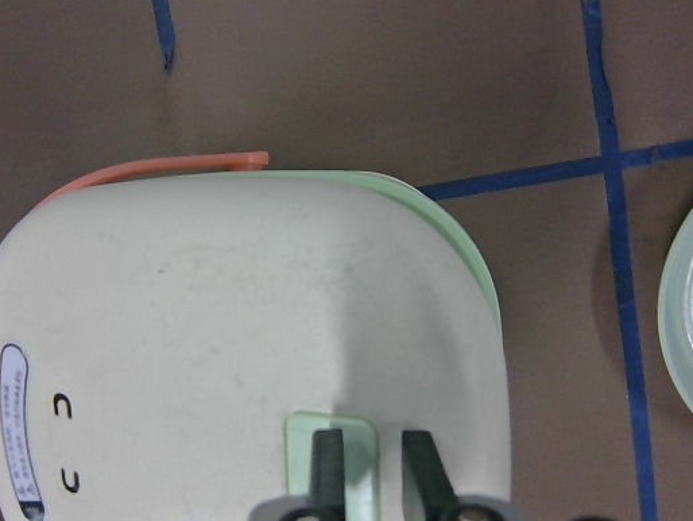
**depth from camera for the spot at pixel <414, 358>
A rough figure will do.**
Roughly 18 cm.

**For this image, determine the depth of the spot at pixel <371, 122>. A rough figure will do.**
Somewhere near 37 cm.

**what depth is the spot at pixel <104, 120> at
A rough figure will do.**
Its depth is about 38 cm.

